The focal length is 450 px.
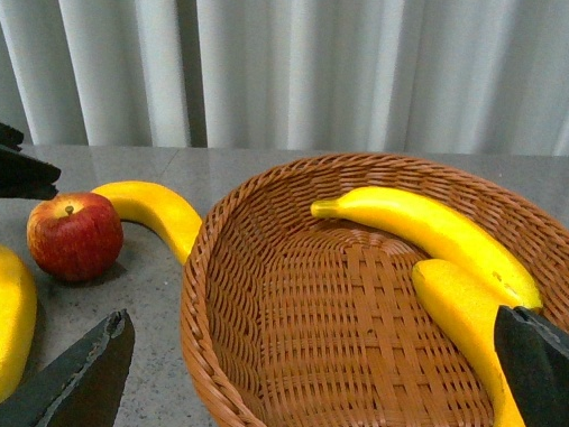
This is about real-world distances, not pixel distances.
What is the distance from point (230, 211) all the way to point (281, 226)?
71 mm

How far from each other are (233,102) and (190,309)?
17.15 inches

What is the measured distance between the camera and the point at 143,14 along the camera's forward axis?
1.832 feet

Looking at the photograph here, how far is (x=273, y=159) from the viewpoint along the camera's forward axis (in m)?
0.602

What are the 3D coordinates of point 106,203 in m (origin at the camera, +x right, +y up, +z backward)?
(-0.148, 0.008, -0.363)

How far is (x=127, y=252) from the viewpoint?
1.291 ft

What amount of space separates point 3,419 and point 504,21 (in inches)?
25.51

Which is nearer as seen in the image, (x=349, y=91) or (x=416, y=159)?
(x=416, y=159)

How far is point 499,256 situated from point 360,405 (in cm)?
14.2

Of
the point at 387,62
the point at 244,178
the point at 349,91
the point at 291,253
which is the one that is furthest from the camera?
the point at 349,91

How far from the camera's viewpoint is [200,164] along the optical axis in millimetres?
580

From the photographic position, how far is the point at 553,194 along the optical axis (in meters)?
0.523

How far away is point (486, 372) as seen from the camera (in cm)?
24.7

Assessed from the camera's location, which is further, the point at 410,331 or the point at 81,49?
the point at 81,49

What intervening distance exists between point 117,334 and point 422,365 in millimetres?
233

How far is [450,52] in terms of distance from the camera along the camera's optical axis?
1.962 ft

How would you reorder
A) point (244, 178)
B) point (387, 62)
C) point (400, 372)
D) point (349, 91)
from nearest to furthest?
point (400, 372) < point (244, 178) < point (387, 62) < point (349, 91)

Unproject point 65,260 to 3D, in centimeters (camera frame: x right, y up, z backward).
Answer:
(-16.6, -3.6, -33.0)

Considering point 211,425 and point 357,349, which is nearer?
point 211,425

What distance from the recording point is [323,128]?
648 mm

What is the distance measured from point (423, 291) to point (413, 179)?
13.6cm

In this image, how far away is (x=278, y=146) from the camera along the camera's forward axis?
0.654 meters

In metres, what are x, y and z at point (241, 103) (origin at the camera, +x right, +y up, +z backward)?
(-0.061, 0.155, -0.629)
